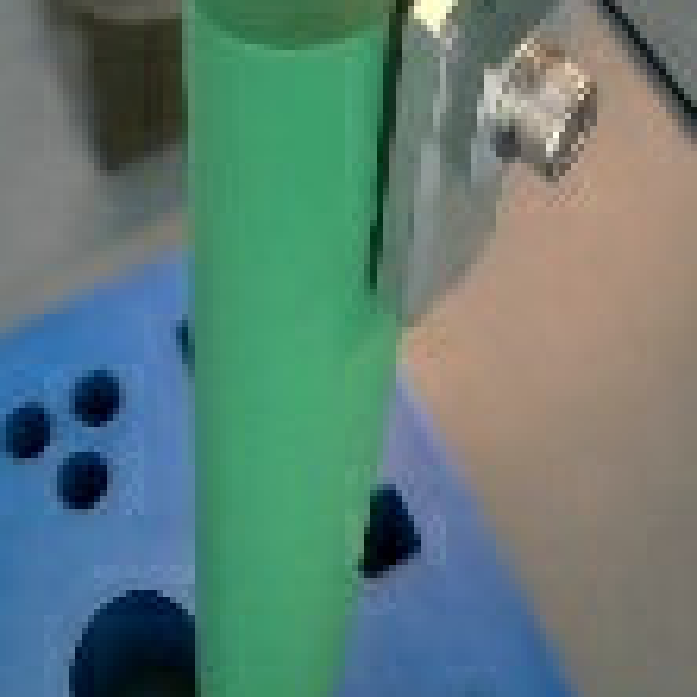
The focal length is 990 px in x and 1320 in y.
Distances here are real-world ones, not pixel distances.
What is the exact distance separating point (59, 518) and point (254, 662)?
0.508 feet

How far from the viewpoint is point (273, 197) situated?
131 mm

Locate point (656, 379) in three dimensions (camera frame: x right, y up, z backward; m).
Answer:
(0.134, -0.010, -0.441)

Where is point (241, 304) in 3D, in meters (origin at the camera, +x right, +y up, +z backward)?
(-0.016, 0.005, -0.144)

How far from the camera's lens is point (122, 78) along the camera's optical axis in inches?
17.67

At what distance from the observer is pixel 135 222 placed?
0.46 m

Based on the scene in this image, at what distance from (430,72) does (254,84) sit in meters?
0.02

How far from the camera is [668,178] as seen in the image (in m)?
0.50

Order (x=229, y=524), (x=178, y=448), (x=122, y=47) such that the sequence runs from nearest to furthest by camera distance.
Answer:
(x=229, y=524), (x=178, y=448), (x=122, y=47)

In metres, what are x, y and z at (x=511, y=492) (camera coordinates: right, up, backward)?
(0.066, -0.045, -0.409)

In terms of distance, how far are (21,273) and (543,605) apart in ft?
0.83

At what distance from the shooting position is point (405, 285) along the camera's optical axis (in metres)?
0.13

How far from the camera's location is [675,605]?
39.1cm

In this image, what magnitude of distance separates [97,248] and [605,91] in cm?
27.0

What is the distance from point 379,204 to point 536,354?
0.32 m

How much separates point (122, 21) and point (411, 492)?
20.8cm

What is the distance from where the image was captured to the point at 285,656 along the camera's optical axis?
0.652 ft

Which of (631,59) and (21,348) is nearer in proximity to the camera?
(21,348)

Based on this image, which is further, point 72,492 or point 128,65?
point 128,65

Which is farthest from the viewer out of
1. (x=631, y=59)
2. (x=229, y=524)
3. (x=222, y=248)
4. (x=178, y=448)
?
(x=631, y=59)

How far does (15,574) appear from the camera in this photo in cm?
32.1

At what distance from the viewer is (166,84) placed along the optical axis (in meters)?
0.46
